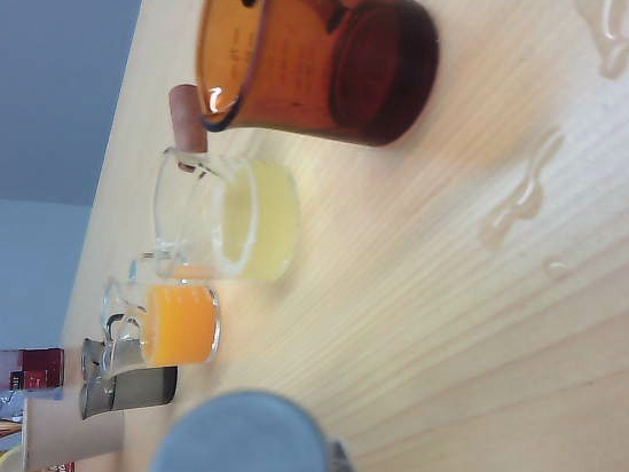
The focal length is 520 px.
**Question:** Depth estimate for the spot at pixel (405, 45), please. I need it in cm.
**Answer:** about 15.9 cm

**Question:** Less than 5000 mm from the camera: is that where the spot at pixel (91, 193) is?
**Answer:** yep

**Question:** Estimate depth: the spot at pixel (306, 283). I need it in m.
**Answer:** about 0.232 m

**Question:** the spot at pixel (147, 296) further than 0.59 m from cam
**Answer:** nope

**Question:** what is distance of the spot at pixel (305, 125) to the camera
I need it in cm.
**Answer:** about 16.1 cm

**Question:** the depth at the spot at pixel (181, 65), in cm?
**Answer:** about 44.3 cm

